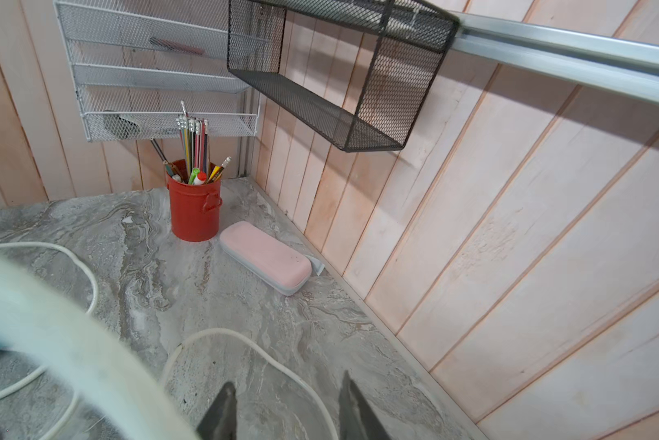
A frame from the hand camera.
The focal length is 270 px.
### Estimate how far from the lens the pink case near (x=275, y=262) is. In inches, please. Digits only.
18.4

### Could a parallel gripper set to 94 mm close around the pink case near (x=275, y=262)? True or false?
true

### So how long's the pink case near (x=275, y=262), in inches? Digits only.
6.7

